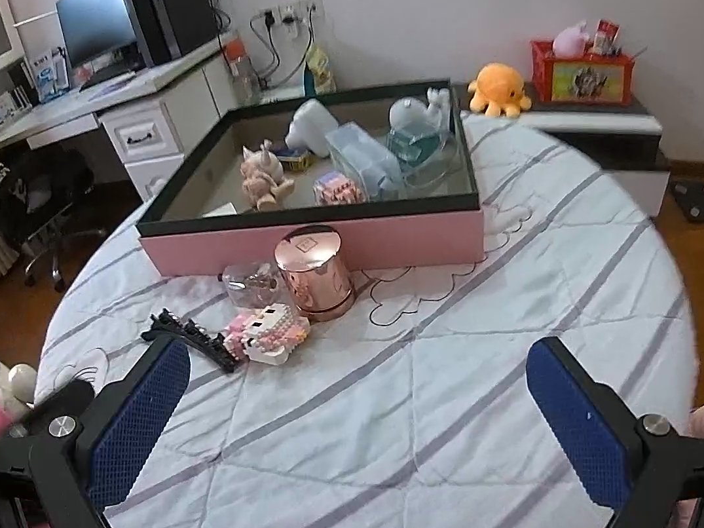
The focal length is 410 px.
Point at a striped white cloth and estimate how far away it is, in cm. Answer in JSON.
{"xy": [389, 476], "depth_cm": 17.6}
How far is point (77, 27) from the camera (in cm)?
129.9
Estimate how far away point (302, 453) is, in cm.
19.4
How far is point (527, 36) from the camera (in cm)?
120.6
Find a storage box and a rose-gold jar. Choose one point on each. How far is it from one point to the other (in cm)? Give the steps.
Storage box: pixel (433, 228), depth ≈ 26.9 cm
Rose-gold jar: pixel (310, 263), depth ≈ 24.7 cm
Gap across the image ≈ 8.3 cm
Depth gap = 26.9 − 24.7 = 2.2 cm
Straight-line distance = √(gap across the image² + depth gap²) = √(8.3² + 2.2²) = 8.6 cm
